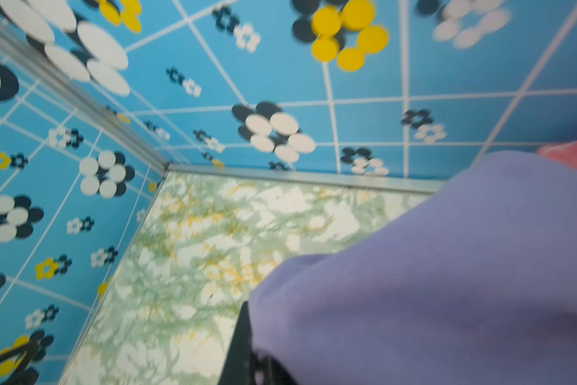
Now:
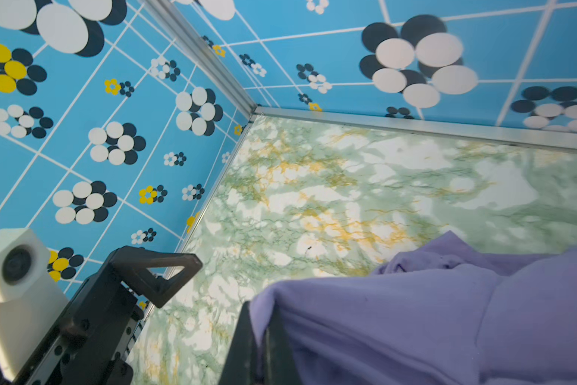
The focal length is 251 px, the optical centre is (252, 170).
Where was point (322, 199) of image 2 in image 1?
[222, 248]
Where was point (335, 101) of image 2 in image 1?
[231, 157]
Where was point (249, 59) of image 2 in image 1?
[153, 125]
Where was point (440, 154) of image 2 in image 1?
[303, 198]
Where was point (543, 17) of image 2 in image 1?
[331, 106]
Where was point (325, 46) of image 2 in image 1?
[208, 118]
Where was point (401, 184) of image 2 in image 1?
[279, 226]
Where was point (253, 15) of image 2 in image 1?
[146, 93]
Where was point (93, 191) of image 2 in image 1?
out of view
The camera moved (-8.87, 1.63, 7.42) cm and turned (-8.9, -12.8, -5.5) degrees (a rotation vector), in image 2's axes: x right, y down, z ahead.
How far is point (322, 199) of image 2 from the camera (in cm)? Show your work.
Same point in image 1: (222, 248)
Lens distortion: small
Corrected for the turn = (222, 248) rotated by (8.9, 12.8, 5.5) degrees = (273, 206)
Shift in x = 273 - 322 = -49 px
Pixels from centre = 273 - 252 = 21 px
Depth = (focal length * move right - pixels from centre * move ahead) / shift = (251 * (-8.87) - 21 * 7.42) / (-49) = (-2226.37 - 155.82) / (-49) = -2382.19 / (-49) = 48.6 cm
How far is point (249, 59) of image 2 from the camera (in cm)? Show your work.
Same point in image 1: (153, 125)
Lens distortion: small, but non-square pixels can throw off triangulation
Depth ~ 59.7 cm
